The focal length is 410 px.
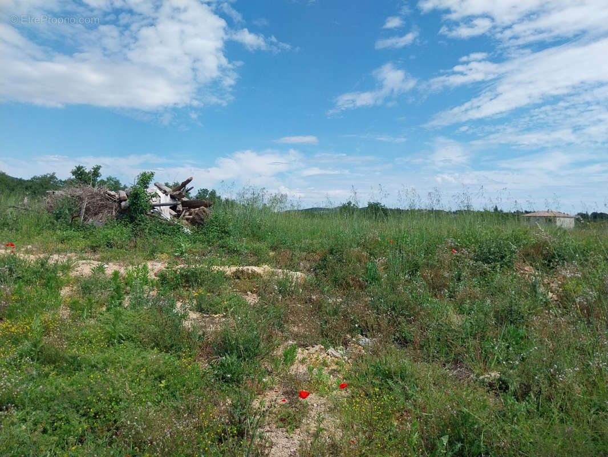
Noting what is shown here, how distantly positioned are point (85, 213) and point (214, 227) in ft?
11.8

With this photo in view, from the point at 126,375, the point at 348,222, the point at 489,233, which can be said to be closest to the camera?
the point at 126,375

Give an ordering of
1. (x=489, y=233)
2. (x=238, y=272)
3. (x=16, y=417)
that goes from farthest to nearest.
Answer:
(x=489, y=233) → (x=238, y=272) → (x=16, y=417)

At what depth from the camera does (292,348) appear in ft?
13.9

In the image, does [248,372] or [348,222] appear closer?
[248,372]

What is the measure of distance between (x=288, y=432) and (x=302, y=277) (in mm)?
3742

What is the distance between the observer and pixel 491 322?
4.48m

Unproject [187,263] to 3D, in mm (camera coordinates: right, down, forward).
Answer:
(-1972, 586, 6953)

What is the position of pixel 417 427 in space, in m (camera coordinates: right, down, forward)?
(0.80, 1.40, 2.88)

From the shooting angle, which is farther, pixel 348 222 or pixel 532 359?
pixel 348 222

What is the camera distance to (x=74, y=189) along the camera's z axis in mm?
11125

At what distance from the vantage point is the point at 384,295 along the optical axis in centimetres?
547

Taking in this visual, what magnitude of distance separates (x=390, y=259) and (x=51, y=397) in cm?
519

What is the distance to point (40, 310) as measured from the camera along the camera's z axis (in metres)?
4.79

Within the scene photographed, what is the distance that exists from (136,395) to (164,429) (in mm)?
528

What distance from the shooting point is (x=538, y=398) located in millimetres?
3246

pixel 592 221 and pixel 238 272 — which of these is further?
pixel 592 221

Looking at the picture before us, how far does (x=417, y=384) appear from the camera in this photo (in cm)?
346

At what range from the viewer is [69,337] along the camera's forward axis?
4051 millimetres

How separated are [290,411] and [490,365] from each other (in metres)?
1.90

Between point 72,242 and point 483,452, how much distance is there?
8.91 metres

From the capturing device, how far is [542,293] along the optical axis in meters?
5.27

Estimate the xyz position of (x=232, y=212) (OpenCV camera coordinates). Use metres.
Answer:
(-2.03, -0.46, 11.67)
